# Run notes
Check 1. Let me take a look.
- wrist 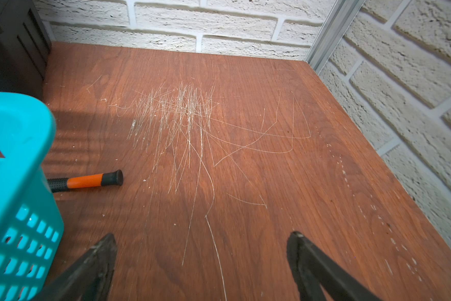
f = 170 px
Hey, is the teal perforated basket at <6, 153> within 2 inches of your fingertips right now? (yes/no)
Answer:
no
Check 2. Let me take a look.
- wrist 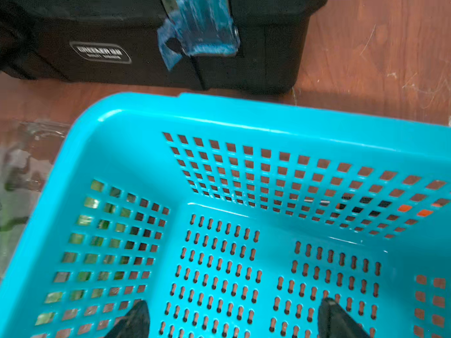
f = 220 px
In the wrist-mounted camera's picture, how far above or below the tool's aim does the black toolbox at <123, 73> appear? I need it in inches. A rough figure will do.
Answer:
3 inches up
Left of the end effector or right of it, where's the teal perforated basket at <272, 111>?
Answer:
right
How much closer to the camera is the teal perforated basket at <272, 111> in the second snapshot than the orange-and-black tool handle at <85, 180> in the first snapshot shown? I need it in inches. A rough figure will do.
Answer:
2 inches
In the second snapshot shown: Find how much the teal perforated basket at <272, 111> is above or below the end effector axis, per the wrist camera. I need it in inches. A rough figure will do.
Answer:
3 inches up
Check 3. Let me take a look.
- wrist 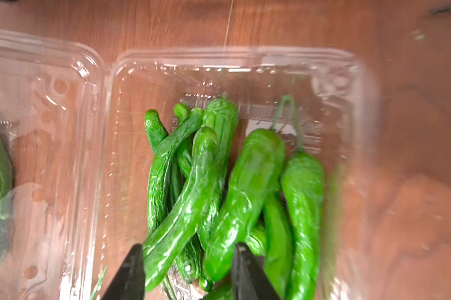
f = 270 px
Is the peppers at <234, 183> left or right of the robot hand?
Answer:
right
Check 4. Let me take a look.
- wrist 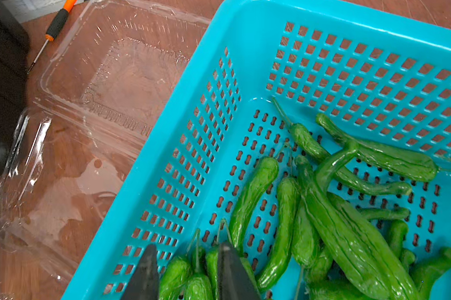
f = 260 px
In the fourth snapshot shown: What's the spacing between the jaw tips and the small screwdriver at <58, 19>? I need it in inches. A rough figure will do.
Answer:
14 inches
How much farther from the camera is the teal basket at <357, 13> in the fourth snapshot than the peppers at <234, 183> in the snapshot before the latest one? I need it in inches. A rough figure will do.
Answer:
2 inches
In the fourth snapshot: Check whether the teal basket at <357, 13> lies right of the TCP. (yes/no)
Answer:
yes
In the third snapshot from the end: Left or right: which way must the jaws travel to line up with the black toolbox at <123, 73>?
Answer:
left
